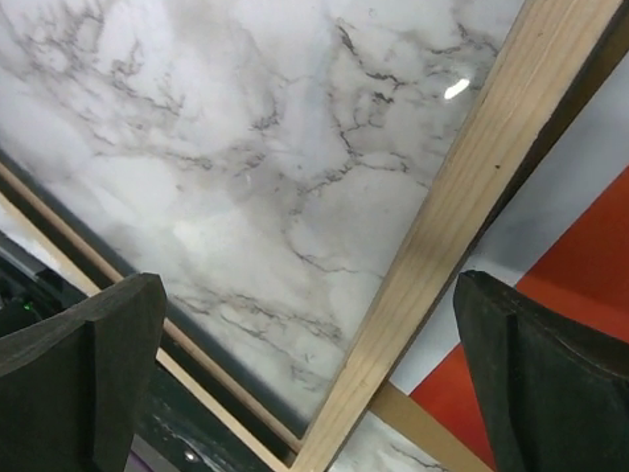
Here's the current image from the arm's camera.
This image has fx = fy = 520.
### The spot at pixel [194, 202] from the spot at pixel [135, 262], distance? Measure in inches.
around 3.7 inches

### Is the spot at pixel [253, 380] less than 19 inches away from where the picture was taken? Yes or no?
yes

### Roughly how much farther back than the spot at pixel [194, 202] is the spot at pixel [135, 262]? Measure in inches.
around 2.8 inches

